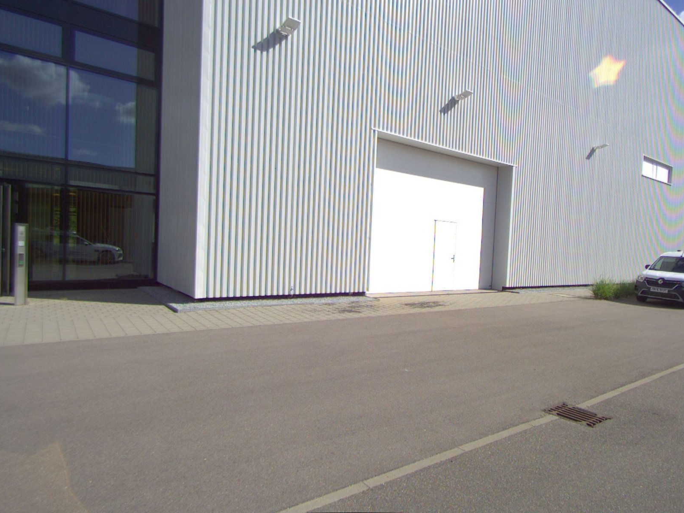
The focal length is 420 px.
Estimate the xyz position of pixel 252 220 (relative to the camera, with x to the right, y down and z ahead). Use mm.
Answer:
(-2008, -770, 9557)

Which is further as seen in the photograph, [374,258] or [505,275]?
[505,275]

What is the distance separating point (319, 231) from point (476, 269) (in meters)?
7.28

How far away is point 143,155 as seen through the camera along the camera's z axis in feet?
44.1

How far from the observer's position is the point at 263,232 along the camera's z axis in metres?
9.72

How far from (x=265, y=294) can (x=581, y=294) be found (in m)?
10.9

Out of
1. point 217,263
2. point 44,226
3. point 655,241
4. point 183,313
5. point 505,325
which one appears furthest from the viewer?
point 655,241

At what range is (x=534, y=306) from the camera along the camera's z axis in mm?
11107

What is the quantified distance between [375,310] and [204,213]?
411 cm

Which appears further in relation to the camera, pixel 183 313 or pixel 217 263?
pixel 217 263

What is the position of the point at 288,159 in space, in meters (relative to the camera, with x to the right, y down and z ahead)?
(-1.25, -2.20, 9.98)

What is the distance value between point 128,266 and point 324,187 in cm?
581

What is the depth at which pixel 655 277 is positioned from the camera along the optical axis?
1346 centimetres

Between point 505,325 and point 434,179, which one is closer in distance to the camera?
point 505,325

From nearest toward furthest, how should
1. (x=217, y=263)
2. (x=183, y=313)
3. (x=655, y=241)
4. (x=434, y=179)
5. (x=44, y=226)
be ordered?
(x=183, y=313)
(x=217, y=263)
(x=44, y=226)
(x=434, y=179)
(x=655, y=241)

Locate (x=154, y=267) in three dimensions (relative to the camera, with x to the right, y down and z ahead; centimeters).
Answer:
(-521, 29, 1191)

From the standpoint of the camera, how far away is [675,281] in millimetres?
13055

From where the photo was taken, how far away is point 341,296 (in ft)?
34.8

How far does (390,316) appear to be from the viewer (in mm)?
8439

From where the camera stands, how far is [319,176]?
34.4 feet

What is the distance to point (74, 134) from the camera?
1086cm

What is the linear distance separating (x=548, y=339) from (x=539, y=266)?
10069 mm

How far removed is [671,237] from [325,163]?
2485 cm
